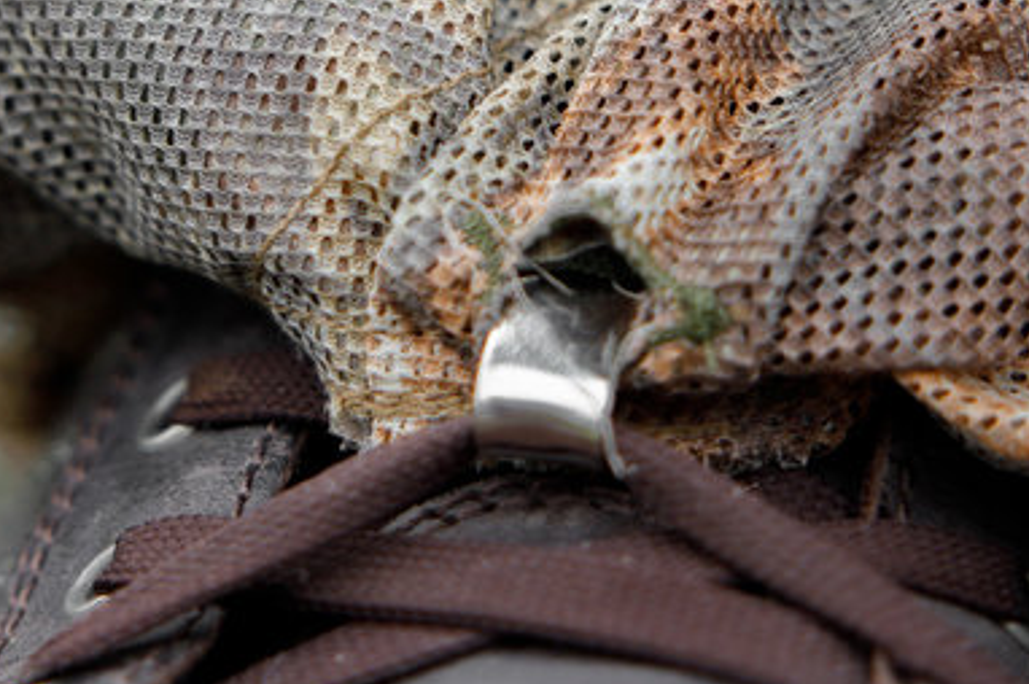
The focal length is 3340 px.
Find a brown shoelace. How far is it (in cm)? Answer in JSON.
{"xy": [577, 593], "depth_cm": 24.5}
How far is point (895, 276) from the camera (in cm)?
25.9
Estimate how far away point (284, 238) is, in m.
0.272
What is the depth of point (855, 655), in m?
0.243
